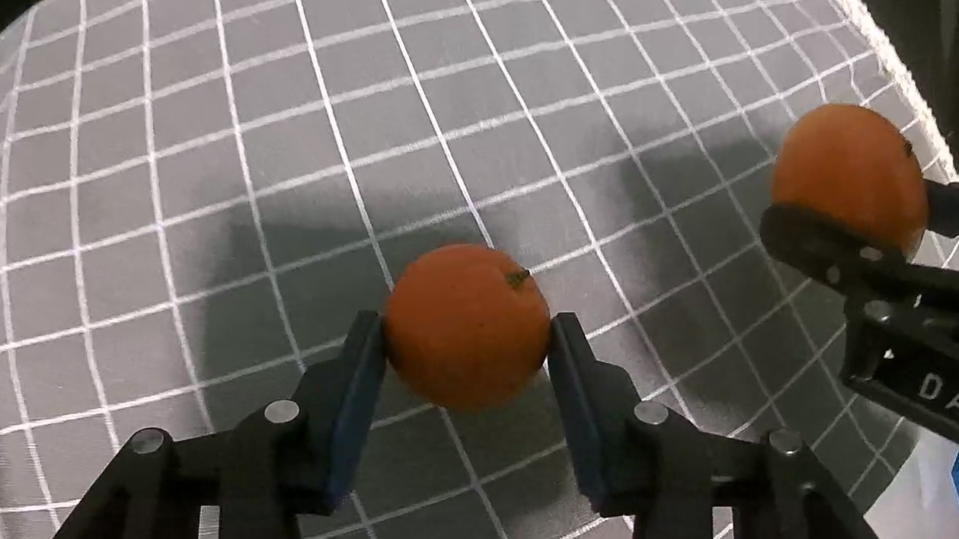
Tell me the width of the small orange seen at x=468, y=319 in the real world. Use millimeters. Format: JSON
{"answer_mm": 39}
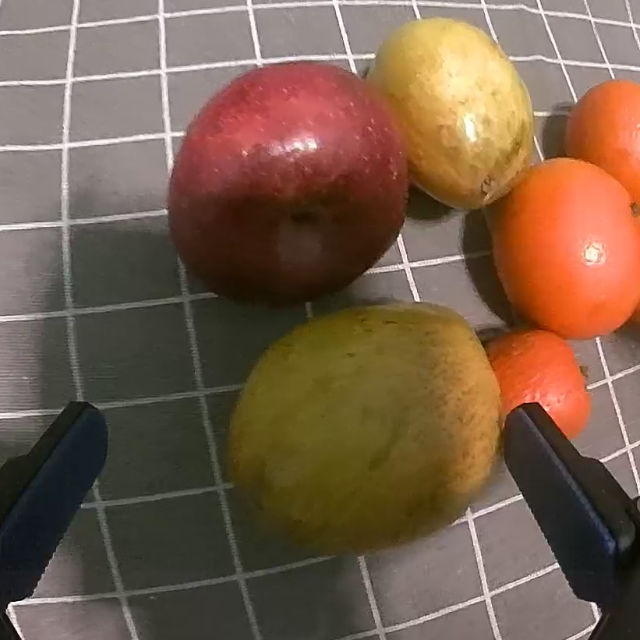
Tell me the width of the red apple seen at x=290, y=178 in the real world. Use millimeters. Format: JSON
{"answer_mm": 63}
